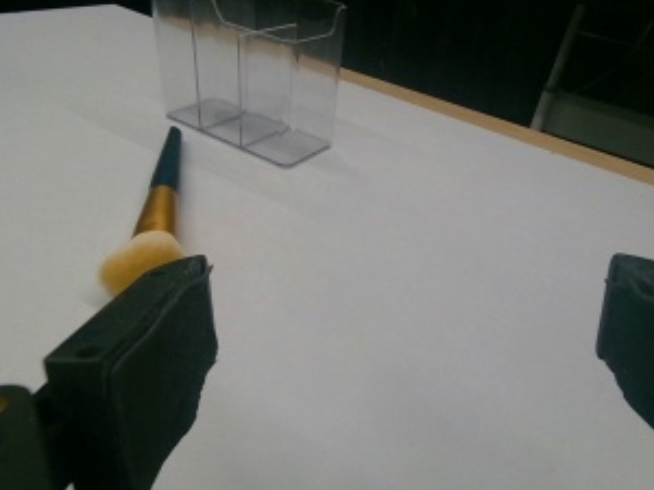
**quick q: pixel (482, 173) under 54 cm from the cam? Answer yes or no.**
Yes

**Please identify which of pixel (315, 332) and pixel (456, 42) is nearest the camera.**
Pixel (315, 332)

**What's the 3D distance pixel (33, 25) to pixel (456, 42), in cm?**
137.5 cm

